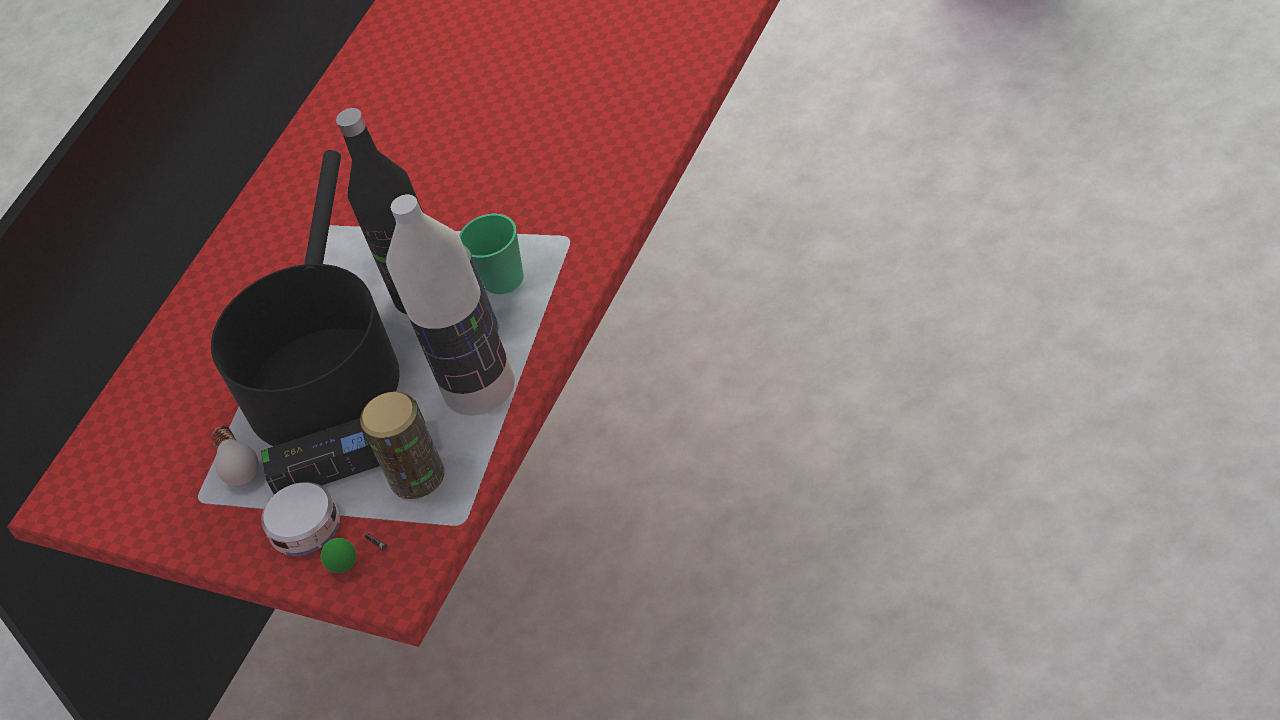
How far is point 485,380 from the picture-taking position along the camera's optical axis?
273.1 cm

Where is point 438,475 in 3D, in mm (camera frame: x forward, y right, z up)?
(2696, -231, -132)

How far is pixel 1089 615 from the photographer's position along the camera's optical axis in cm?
325.6

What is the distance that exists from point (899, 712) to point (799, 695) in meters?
0.14

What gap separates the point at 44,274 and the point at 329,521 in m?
0.57

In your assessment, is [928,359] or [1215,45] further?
[1215,45]

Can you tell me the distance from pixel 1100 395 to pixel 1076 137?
0.55m

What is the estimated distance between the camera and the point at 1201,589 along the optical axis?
10.643ft

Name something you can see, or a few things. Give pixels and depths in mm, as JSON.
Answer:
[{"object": "bulb", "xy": [233, 458], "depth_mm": 2740}]

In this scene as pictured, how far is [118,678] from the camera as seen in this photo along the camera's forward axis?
3.25 meters

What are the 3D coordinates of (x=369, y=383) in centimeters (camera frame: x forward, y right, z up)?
(275.9, -31.7, -2.8)

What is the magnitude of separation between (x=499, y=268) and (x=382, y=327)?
0.537ft

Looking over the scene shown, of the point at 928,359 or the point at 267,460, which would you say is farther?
the point at 928,359

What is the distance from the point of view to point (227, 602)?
11.341 ft

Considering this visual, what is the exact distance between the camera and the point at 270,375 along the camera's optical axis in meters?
2.88

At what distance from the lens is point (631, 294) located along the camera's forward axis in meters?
3.85

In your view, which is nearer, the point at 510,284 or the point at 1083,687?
the point at 510,284

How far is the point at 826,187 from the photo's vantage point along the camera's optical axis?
3912 millimetres
